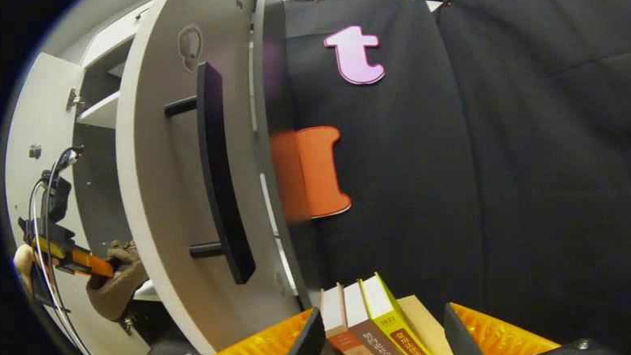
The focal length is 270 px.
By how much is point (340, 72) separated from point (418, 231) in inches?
27.06

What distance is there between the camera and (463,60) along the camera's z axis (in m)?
0.78

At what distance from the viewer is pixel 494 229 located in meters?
0.72

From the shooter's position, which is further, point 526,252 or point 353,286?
point 526,252

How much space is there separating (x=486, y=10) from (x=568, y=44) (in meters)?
0.42

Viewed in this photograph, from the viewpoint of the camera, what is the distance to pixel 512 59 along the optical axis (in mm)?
556

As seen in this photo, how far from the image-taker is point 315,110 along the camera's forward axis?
0.84 m

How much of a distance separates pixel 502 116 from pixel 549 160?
0.24 metres

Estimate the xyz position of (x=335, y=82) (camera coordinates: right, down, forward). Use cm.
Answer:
(5.4, -37.0, 83.0)

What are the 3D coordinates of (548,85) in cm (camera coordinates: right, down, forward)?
(61.8, -31.5, 44.7)

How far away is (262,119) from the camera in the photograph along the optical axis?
340 millimetres

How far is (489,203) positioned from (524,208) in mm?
145

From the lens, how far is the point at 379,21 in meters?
0.83

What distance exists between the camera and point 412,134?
0.81 meters

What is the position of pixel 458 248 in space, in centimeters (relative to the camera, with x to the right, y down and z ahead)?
(50.9, 29.4, 79.1)

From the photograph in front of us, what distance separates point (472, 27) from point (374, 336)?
1154 mm

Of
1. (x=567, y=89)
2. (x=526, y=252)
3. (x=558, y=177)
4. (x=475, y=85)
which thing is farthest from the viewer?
(x=475, y=85)

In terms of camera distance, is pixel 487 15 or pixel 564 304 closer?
pixel 564 304

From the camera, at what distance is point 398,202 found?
32.29 inches

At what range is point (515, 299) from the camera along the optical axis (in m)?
0.61

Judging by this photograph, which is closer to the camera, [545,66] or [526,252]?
[545,66]

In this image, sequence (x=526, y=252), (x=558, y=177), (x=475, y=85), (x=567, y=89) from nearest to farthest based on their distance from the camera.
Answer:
(x=567, y=89) < (x=558, y=177) < (x=526, y=252) < (x=475, y=85)

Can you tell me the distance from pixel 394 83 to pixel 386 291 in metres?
0.75
